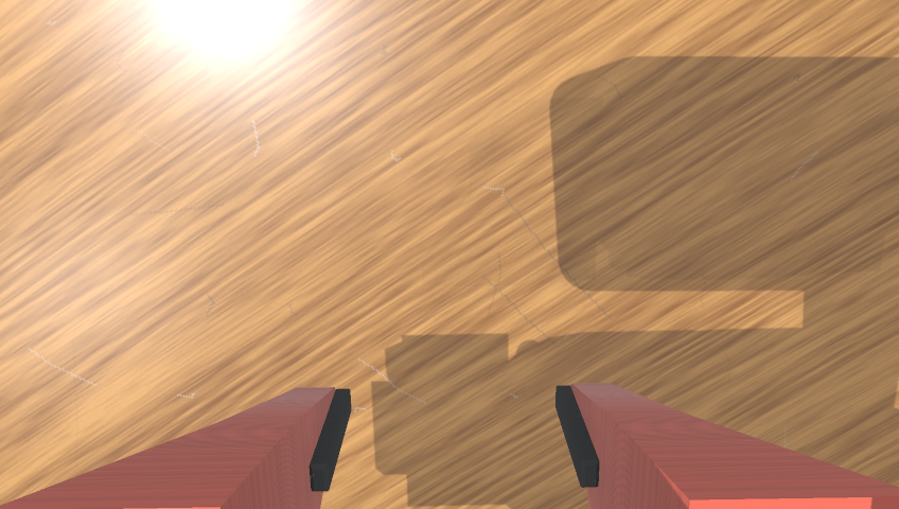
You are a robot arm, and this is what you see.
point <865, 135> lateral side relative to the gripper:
right
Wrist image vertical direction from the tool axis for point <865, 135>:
up
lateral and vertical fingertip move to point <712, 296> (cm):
5.6 to the right, 0.5 up
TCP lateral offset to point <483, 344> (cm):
0.7 to the right
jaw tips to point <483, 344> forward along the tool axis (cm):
3.5
